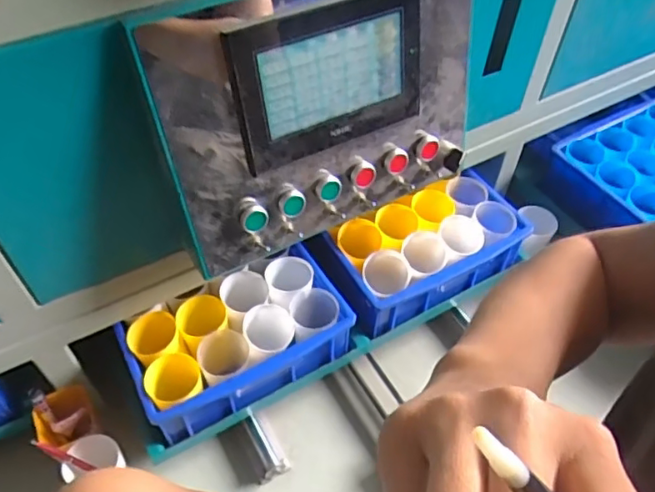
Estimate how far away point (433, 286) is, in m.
0.804
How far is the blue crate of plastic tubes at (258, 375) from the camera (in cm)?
75.6
